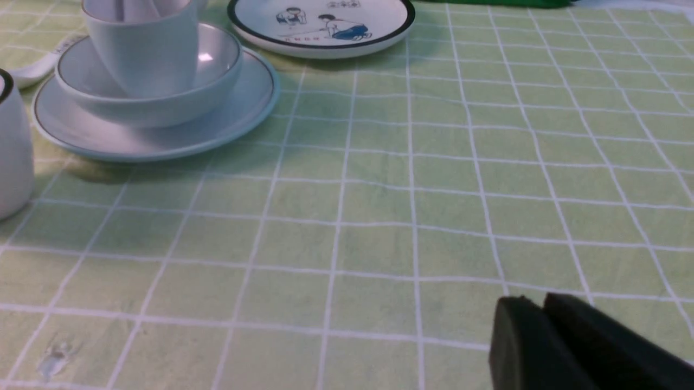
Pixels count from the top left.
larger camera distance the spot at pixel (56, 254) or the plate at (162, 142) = plate at (162, 142)
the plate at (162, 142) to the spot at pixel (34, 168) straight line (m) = 0.09
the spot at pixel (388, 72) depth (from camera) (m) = 0.46
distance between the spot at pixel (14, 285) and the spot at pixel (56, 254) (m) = 0.03
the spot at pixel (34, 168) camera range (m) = 0.34
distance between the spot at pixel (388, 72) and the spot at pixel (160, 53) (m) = 0.21
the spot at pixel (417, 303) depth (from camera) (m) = 0.27
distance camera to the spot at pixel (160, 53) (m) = 0.33
